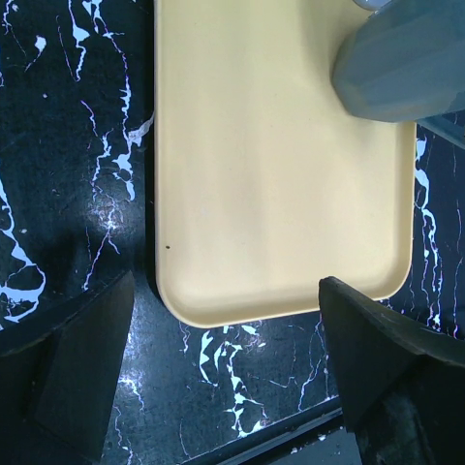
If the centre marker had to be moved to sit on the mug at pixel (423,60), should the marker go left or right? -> right
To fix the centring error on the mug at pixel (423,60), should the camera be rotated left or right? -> right
